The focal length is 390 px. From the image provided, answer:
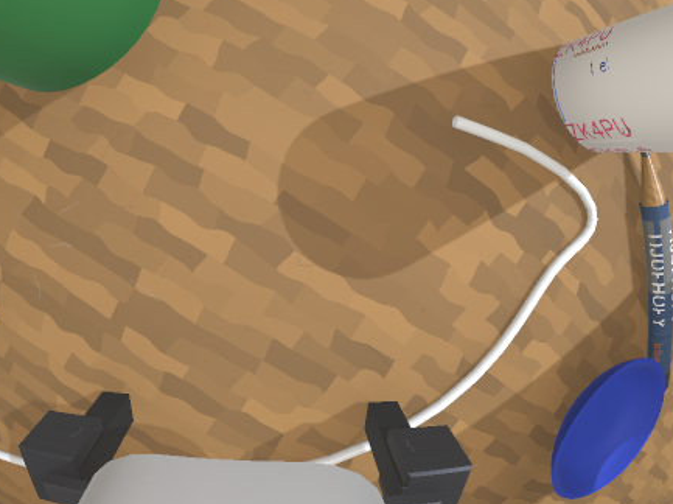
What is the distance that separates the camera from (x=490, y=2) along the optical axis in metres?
0.137

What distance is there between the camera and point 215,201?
0.446 ft

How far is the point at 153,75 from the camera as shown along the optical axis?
0.407ft

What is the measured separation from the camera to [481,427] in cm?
17.1

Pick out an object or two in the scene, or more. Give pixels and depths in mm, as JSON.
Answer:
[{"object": "bowl", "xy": [606, 427], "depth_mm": 184}, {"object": "marker", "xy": [658, 266], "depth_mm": 158}]

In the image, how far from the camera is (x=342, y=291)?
14.8 cm

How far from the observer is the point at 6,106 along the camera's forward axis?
11.4 cm

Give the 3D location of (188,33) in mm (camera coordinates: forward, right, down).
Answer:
(123, -52, -85)

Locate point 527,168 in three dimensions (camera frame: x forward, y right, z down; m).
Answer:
(0.151, 0.083, -0.037)

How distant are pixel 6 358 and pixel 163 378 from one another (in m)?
0.086

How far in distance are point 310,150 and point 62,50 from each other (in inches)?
3.69

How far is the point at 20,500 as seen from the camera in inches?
5.64

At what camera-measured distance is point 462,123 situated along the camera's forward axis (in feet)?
0.457

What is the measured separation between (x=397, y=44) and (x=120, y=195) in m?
0.121
